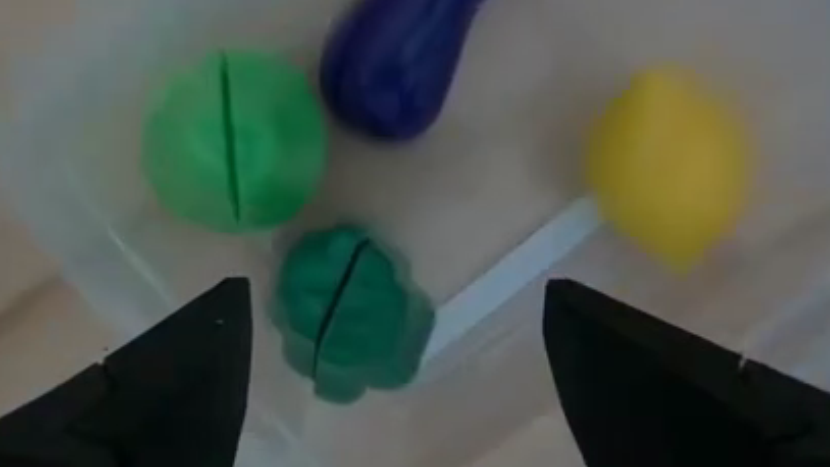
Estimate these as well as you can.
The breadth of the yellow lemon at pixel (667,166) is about 4.8 cm.
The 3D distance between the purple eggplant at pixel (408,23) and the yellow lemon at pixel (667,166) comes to 7.9 cm.
